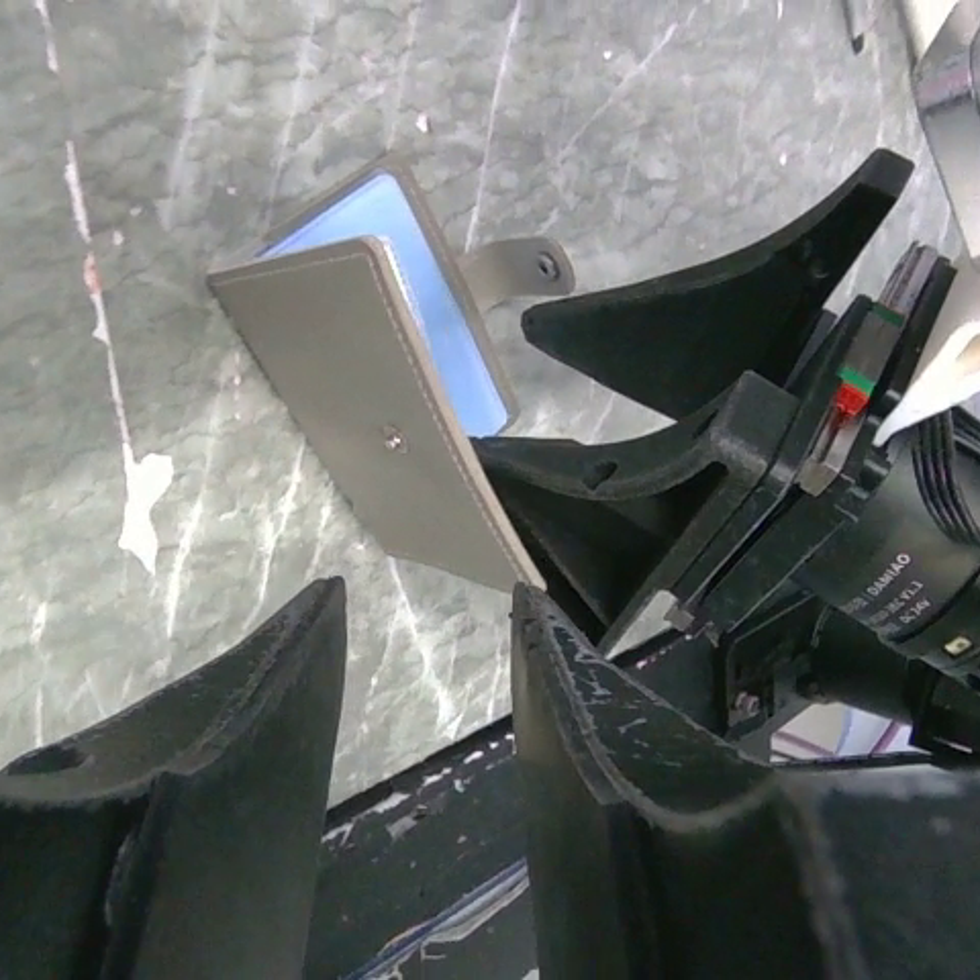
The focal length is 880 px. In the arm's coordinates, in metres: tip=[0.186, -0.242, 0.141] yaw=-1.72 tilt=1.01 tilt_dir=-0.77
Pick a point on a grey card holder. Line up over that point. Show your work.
Grey card holder: at (354, 301)
Spot straight below the gripper: (126, 511)
Offset right in the image ≈ 0.026 m
Offset up in the image ≈ 0.054 m
Image right, in the arm's axes = (cos(yaw), sin(yaw)) = (cos(-1.72), sin(-1.72)) = (-0.149, -0.989)
Image up, in the arm's axes = (-sin(yaw), cos(yaw)) = (0.989, -0.149)
Move = offset right × image right + offset up × image up = 0.026 × (-0.149, -0.989) + 0.054 × (0.989, -0.149) = (0.050, -0.034) m
Target = tip + move = (0.186, -0.242) + (0.050, -0.034) = (0.236, -0.276) m
Distance to move = √(0.050² + (-0.034)²) = 0.060 m
Already lined up (within 0.02 m)? 0.060 ≥ 0.02, so no
